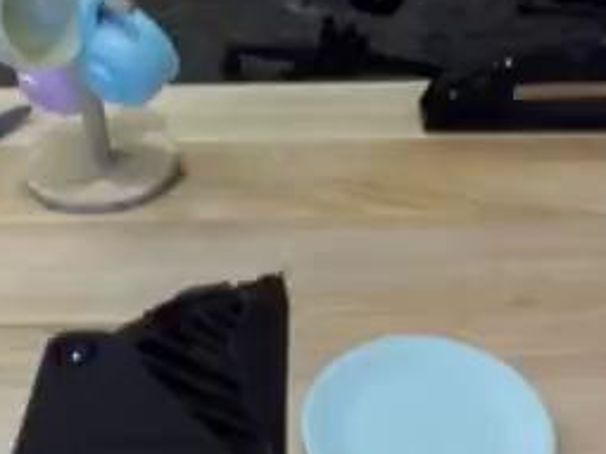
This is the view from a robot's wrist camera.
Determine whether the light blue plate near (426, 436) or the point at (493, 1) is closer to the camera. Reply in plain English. Of the light blue plate near (426, 436) and the point at (493, 1), nearest the camera position is the light blue plate near (426, 436).
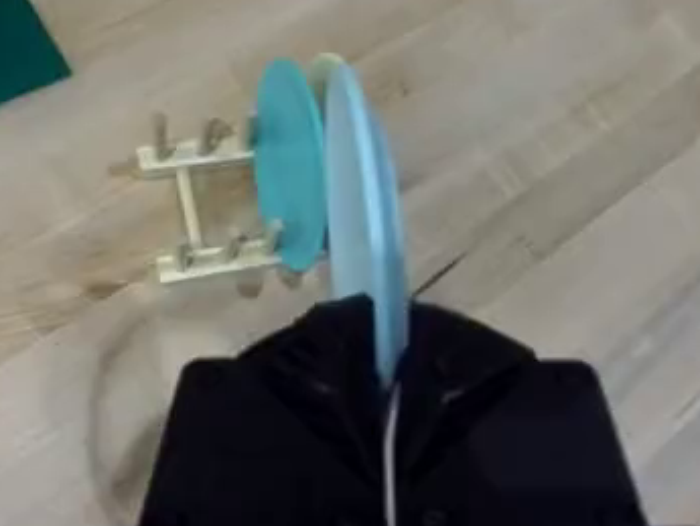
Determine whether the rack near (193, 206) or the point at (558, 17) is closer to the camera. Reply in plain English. Of the rack near (193, 206) and the point at (558, 17), nearest the camera position is the rack near (193, 206).
